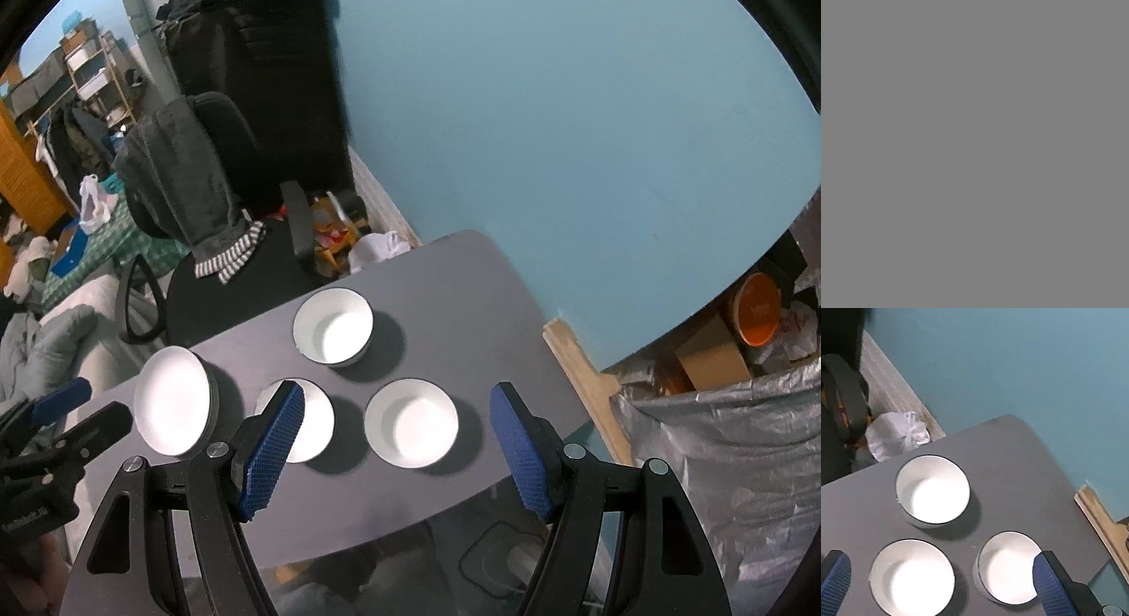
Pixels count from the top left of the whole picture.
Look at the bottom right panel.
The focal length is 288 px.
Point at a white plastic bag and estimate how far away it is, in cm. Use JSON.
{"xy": [898, 436], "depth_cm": 89.9}
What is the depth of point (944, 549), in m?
0.43
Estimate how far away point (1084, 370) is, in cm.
42.9
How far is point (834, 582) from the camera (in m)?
0.10
